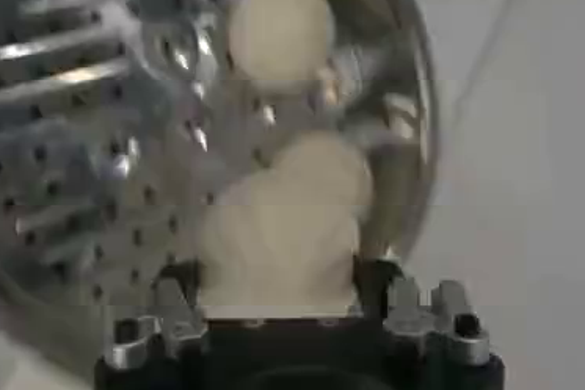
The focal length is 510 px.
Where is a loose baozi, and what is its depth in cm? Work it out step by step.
Pixel: (281, 25)
Opposite edges: (228, 32), (334, 32)
Size in pixels = 334 - 228 = 106 px
True size ≈ 6.9 cm
Distance from the camera = focal length · true size / size in pixels = 510 · 6.9 / 106 = 33.2 cm
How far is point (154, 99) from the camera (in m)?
0.33
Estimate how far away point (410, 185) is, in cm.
33.6
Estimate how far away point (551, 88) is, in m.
0.54
